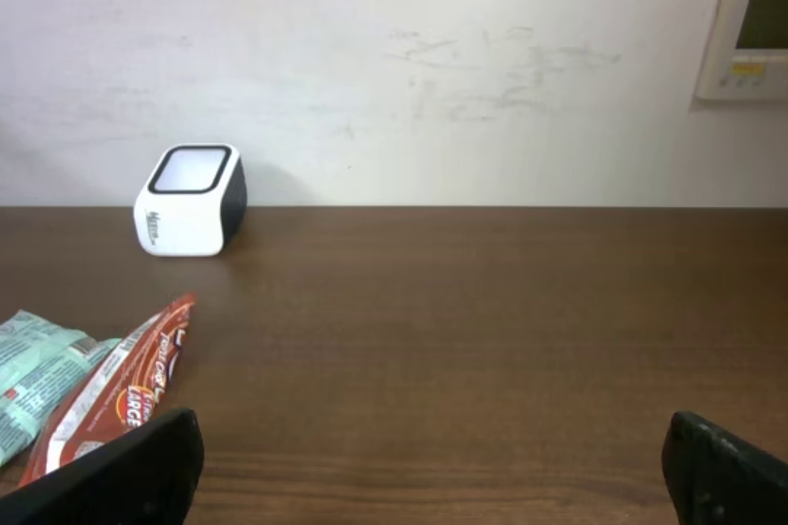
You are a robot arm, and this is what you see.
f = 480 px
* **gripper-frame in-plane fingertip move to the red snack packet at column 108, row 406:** Left 21cm / down 14cm
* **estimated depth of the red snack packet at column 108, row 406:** 30cm
